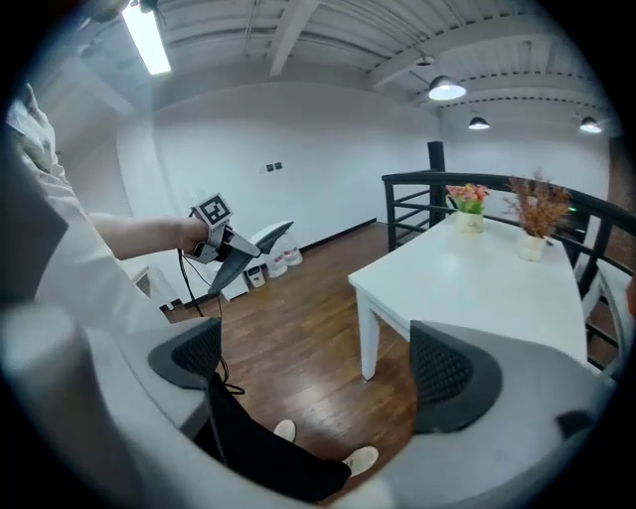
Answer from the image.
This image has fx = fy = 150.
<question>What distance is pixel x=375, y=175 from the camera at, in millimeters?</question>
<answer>2756 mm</answer>
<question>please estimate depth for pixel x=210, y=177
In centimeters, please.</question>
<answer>163.2 cm</answer>
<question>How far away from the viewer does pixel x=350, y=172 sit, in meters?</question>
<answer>2.509 m</answer>
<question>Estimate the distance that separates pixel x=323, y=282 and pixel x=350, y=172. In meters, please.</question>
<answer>2.040 m</answer>
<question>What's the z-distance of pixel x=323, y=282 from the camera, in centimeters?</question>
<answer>168.4 cm</answer>
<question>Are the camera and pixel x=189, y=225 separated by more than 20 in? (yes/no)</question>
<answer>No</answer>
